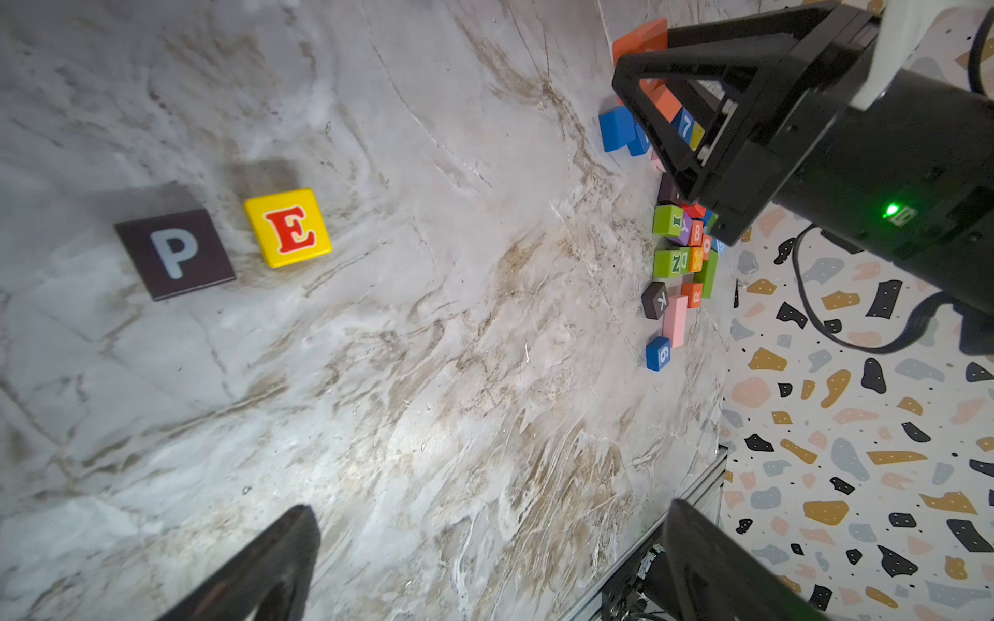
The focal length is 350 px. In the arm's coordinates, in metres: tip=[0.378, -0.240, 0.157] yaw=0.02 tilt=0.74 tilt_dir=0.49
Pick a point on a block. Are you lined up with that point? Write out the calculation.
Block: pixel (284, 216)
Spot straight below the gripper: (337, 385)
Offset right in the picture ≈ -0.023 m
Offset up in the picture ≈ 0.084 m
Picture right, in the arm's axes = (cos(yaw), sin(yaw)) = (cos(0.02), sin(0.02)) = (1.000, 0.020)
Picture up, in the arm's axes = (-sin(yaw), cos(yaw)) = (-0.020, 1.000)
Move = offset right · picture right + offset up · picture up = -0.023 · (1.000, 0.020) + 0.084 · (-0.020, 1.000) = (-0.025, 0.084) m
Goal = tip + move = (0.378, -0.240) + (-0.025, 0.084) = (0.353, -0.156) m
Length of the move = √((-0.025)² + 0.084²) = 0.088 m
Lined up (within 0.02 m)? 0.088 ≥ 0.02, so no
